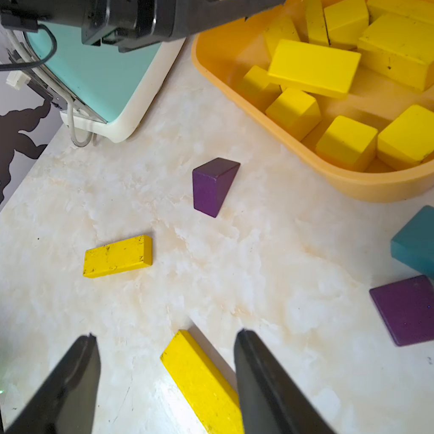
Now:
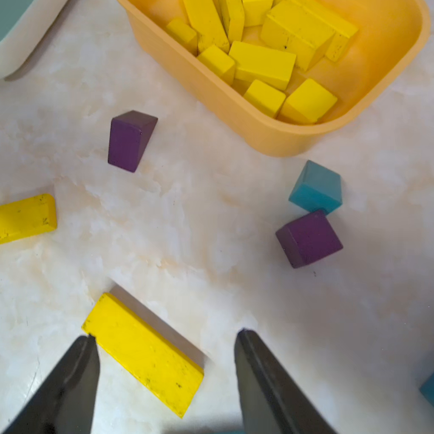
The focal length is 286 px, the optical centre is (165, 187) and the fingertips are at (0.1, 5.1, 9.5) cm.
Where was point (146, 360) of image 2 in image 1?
[210, 406]
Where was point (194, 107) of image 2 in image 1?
[277, 149]
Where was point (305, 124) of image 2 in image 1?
[399, 167]
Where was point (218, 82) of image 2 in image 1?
[281, 134]
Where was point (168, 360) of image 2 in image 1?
[229, 413]
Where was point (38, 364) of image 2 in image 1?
[131, 379]
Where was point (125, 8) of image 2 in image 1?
[203, 74]
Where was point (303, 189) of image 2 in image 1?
[401, 247]
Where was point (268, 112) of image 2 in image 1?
[347, 157]
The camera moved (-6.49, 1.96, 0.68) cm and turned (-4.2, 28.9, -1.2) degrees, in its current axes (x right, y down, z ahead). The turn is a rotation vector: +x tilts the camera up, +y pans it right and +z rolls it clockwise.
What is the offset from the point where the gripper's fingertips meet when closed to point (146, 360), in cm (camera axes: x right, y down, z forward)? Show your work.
In image 1: (210, 406)
Lens distortion: small
With the camera's turn undone = (210, 406) rotated by (4.2, -28.9, 1.2) degrees = (58, 384)
Parallax in x = 58 - 146 = -88 px
Pixels from centre = 58 - 165 = -107 px
Depth = (focal length * move right - pixels from centre * move ahead) / parallax = (286 * (-6.49) - (-107) * 0.68) / (-88) = (-1856.14 - (-72.76)) / (-88) = -1783.38 / (-88) = 20.3 cm
Right of the camera ≈ -1.4 cm
Down from the camera ≈ 11.4 cm
From the fingertips = (right, down, depth) - fingertips = (-1.4, 11.4, 20.3) - (0.1, 5.1, 9.5) = (-1.5, 6.3, 10.8) cm
Would the fingertips close on that exact spot? no
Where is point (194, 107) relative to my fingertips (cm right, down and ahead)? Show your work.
In image 1: (277, 149)
Lens distortion: small
With the camera's turn undone = (277, 149) rotated by (4.2, -28.9, 1.2) degrees = (129, 131)
Parallax in x = 129 - 194 = -65 px
Pixels from centre = 129 - 165 = -36 px
Depth = (focal length * move right - pixels from centre * move ahead) / parallax = (286 * (-6.49) - (-36) * 0.68) / (-65) = (-1856.14 - (-24.48)) / (-65) = -1831.66 / (-65) = 28.2 cm
Right of the camera ≈ 2.8 cm
Down from the camera ≈ -7.4 cm
From the fingertips = (right, down, depth) - fingertips = (2.8, -7.4, 28.2) - (0.1, 5.1, 9.5) = (2.7, -12.5, 18.7) cm
Would the fingertips close on that exact spot? no
